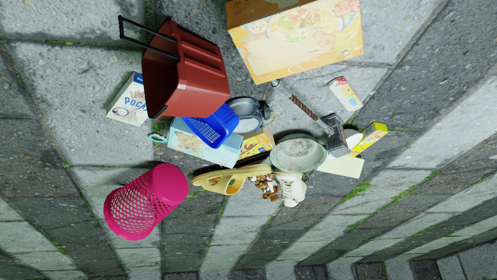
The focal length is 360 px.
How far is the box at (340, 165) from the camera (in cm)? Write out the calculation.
Endpoints: (317, 167), (360, 175)
True span ≈ 13.1 cm
Span in the image = √((360 - 317)² + (175 - 167)²) = 44 px
Depth = focal length × true span / span in the image = 360 × 13.1 / 44 = 107.2 cm
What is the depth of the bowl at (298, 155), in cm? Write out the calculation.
Endpoints: (269, 153), (326, 153)
True span ≈ 16.0 cm
Span in the image = 326 - 269 = 57 px
Depth = focal length × true span / span in the image = 360 × 16.0 / 57 = 101.1 cm
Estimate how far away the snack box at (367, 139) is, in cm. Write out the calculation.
Endpoints: (348, 155), (386, 126)
True span ≈ 13.5 cm
Span in the image = √((386 - 348)² + (155 - 126)²) = 48 px
Depth = focal length × true span / span in the image = 360 × 13.5 / 48 = 101.2 cm
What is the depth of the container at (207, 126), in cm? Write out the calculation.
Endpoints: (183, 116), (216, 148)
True span ≈ 9.9 cm
Span in the image = √((216 - 183)² + (148 - 116)²) = 46 px
Depth = focal length × true span / span in the image = 360 × 9.9 / 46 = 77.5 cm
